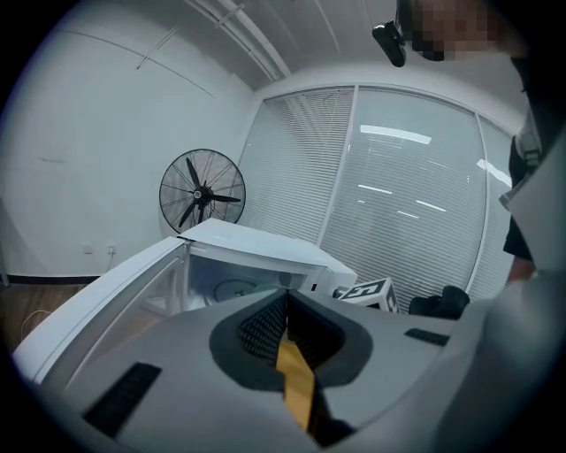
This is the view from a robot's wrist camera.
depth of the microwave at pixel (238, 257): 260 mm
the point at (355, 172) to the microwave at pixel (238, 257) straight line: 884 mm
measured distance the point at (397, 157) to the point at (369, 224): 493 mm
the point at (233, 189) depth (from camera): 1079 mm
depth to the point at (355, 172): 797 mm
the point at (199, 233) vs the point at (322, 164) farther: the point at (322, 164)
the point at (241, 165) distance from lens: 1354 mm
